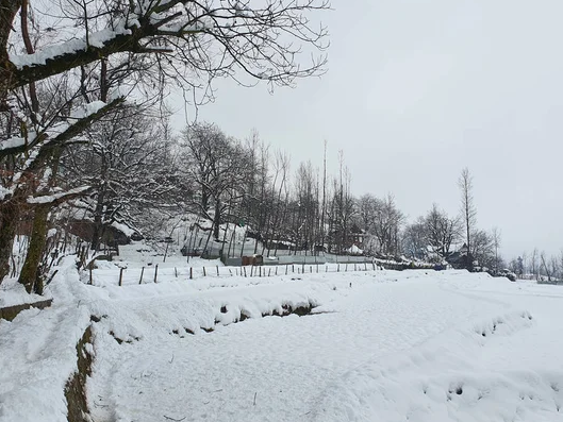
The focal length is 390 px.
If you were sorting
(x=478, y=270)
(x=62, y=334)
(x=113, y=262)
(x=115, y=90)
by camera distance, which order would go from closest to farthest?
(x=115, y=90) < (x=62, y=334) < (x=113, y=262) < (x=478, y=270)

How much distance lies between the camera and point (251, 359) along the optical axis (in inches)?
335

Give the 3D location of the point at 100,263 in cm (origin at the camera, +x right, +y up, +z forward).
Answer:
(-969, -279, 2079)

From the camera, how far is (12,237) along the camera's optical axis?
739 cm

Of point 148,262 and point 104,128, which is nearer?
point 104,128

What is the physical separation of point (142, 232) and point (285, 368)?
2552 centimetres

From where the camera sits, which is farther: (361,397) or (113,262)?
(113,262)

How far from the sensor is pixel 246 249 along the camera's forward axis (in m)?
40.8

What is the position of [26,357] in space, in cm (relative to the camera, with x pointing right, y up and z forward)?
(-311, -179, 471)

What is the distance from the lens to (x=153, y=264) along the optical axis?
25775 mm

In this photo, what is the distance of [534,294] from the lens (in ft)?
72.2

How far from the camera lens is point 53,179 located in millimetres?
5948

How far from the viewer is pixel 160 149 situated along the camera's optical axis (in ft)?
92.6

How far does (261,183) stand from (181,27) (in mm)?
41238

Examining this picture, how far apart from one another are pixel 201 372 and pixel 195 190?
111ft

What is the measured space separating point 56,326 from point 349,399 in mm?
4953

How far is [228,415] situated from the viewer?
5.89m

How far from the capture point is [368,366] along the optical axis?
773cm

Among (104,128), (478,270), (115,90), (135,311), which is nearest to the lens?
(115,90)

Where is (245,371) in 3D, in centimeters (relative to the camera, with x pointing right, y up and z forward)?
(-72, -316, 771)

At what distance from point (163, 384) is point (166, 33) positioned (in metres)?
5.93

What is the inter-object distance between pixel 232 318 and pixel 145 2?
10.8m

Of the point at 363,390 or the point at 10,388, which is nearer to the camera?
the point at 10,388
